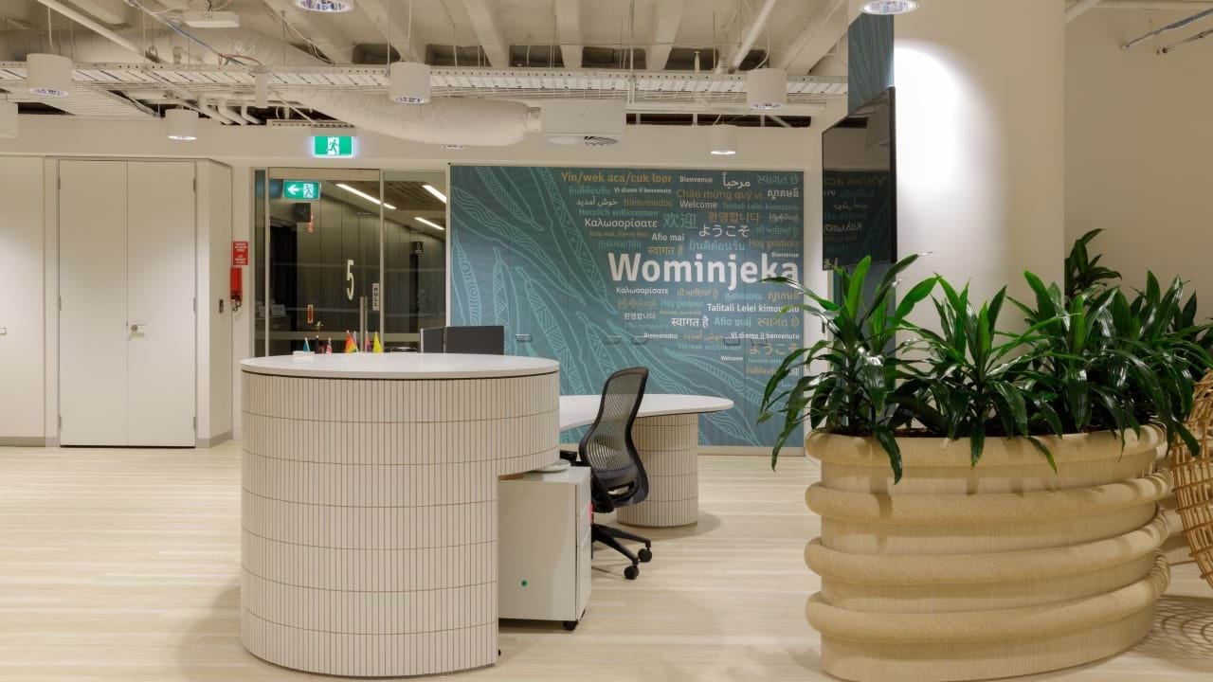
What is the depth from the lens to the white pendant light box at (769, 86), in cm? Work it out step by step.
Edges: (766, 68), (766, 110)
True size across the line of sight ≈ 26.7 cm
Size in pixels = 110 − 68 = 42 px
Focal length ≈ 1000 px
Depth = focal length × true size ÷ size in pixels = 1000 × 26.7 ÷ 42 = 635.7 cm
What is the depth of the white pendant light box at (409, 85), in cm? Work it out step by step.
Edges: (388, 82), (431, 82)
True size across the line of sight ≈ 25.0 cm
Size in pixels = 431 − 388 = 43 px
Depth = focal length × true size ÷ size in pixels = 1000 × 25.0 ÷ 43 = 581.4 cm
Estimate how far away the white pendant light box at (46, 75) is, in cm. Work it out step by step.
Edges: (26, 75), (72, 75)
True size across the line of sight ≈ 27.5 cm
Size in pixels = 72 − 26 = 46 px
Depth = focal length × true size ÷ size in pixels = 1000 × 27.5 ÷ 46 = 597.8 cm
